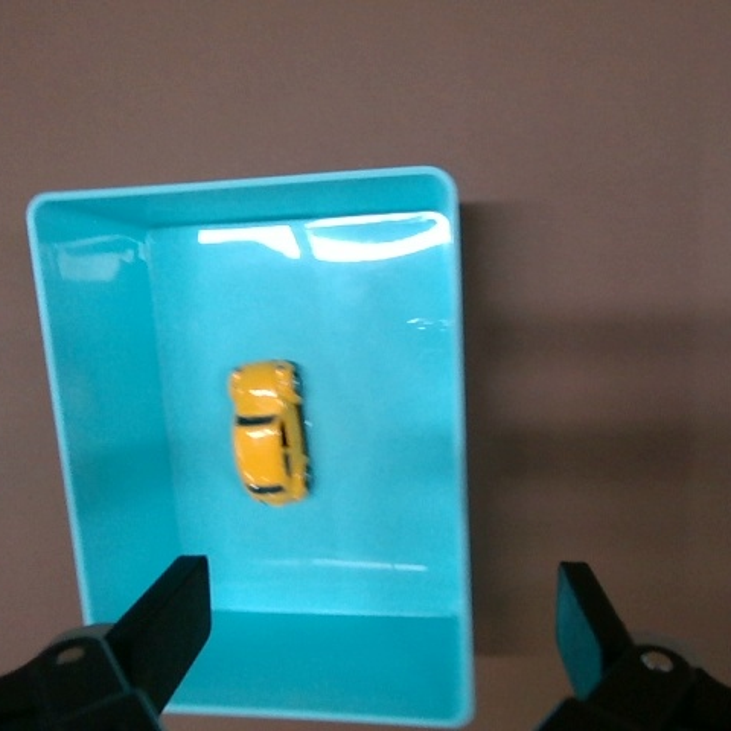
(1) Does the yellow beetle car near [270, 440] span less than 0.08 m in width? Reply YES or NO.
Solution: YES.
(2) Vertically in the image, from the yellow beetle car near [270, 440] to the turquoise bin near [171, 285]: up or down?
Solution: Up.
(3) In which direction, left or right, would the turquoise bin near [171, 285] need to slide to be horizontally centred in this wrist-camera image?
Solution: Right.
